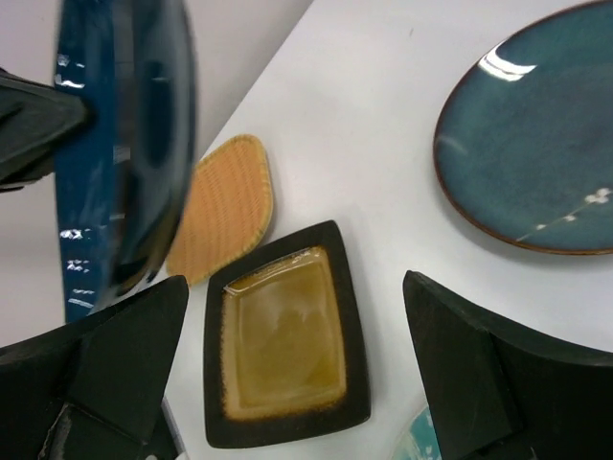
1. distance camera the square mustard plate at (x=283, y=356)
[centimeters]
38.2
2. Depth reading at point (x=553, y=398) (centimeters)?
6.0
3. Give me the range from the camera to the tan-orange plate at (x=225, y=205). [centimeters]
52.5
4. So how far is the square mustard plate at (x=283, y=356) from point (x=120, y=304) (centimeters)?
29.0
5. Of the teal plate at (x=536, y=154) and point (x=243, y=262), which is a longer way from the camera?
point (x=243, y=262)
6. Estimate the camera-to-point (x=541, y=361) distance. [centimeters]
6.4
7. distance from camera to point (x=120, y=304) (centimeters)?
11.2
